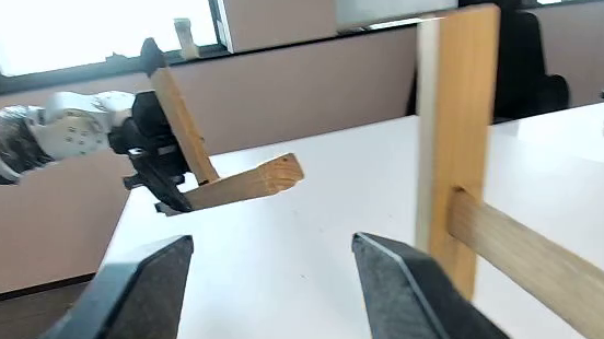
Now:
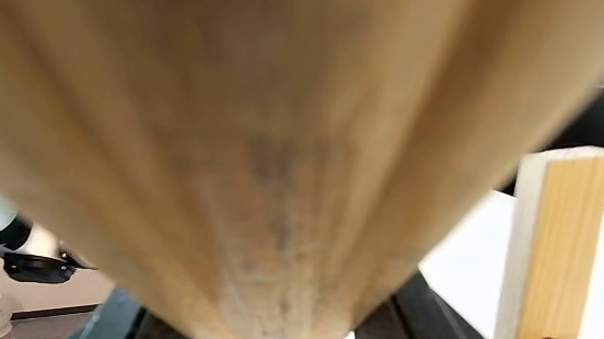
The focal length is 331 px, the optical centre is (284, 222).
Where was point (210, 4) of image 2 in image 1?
out of view
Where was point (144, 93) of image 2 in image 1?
out of view
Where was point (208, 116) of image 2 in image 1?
out of view
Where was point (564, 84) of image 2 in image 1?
out of view
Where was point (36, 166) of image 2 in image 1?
out of view
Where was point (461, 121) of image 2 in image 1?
out of view
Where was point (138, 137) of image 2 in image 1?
out of view
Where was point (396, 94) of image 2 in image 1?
out of view
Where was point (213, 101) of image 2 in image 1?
out of view
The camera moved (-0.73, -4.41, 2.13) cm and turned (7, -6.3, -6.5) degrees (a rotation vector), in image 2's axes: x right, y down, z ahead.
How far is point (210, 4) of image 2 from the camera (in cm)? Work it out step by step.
In image 1: out of view, so can't triangulate
Depth by eye ~ 2.9 cm
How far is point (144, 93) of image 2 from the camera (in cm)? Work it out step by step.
In image 1: out of view, so can't triangulate
Depth by eye ~ 3.4 cm
